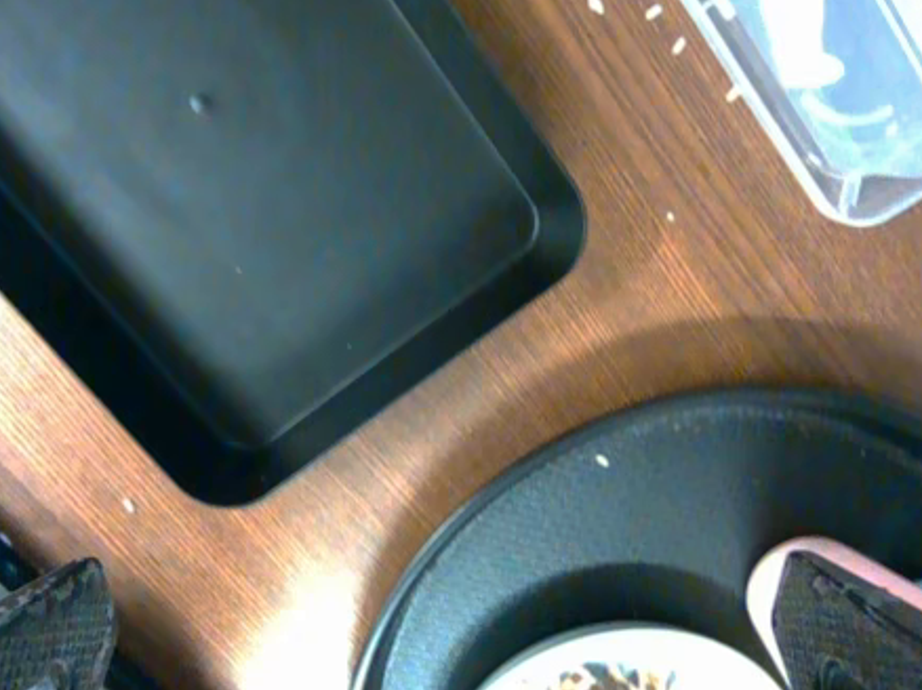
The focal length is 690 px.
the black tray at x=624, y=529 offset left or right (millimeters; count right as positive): 82
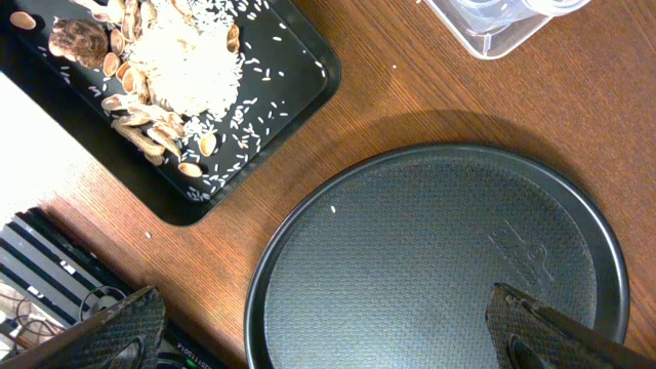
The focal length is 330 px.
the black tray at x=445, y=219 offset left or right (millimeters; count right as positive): 109
